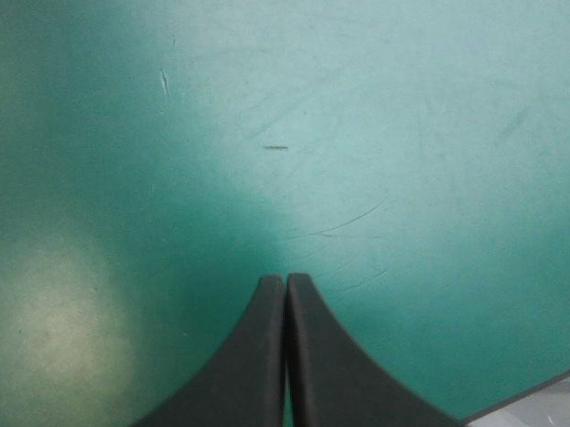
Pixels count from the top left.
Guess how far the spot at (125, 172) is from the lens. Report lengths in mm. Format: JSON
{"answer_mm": 173}

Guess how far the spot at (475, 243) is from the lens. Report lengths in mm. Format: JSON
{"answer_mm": 184}

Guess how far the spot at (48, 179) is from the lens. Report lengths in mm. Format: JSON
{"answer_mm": 171}

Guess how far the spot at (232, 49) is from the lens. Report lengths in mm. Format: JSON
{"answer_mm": 176}

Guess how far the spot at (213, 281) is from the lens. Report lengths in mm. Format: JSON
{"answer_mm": 175}

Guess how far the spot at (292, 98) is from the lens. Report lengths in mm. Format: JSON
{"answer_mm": 178}

